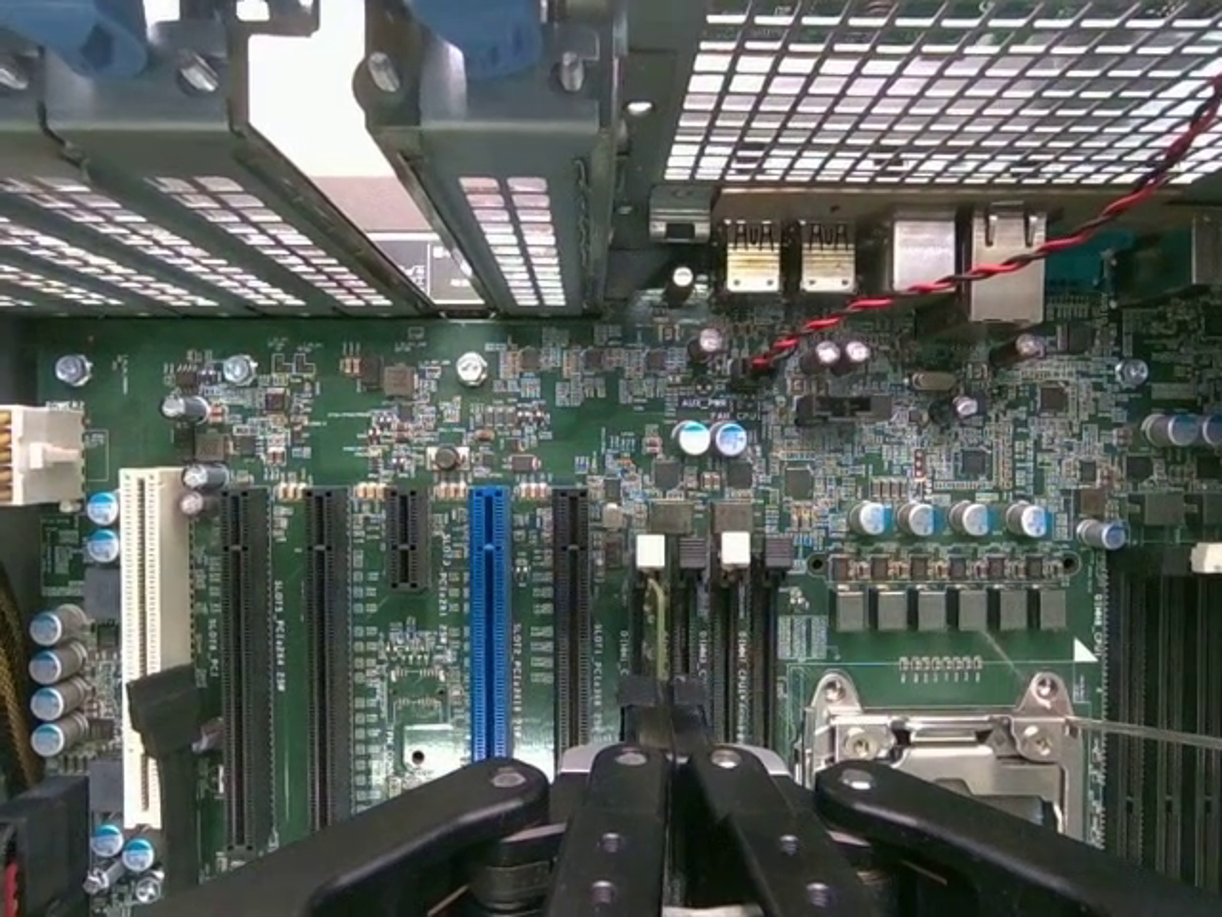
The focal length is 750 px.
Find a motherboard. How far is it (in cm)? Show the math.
Position in the image: (413, 535)
Edge pixels: (47, 602), (1108, 564)
Size in the image = sqrt((1108 - 47)^2 + (602 - 564)^2) = 1062 px
Real size: about 27.3 cm
Distance from the camera = focal length * real size / size in the image = 750 * 27.3 / 1062 = 19.3 cm
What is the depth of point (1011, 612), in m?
0.19
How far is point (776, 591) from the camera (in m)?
0.19
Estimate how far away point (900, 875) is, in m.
0.09
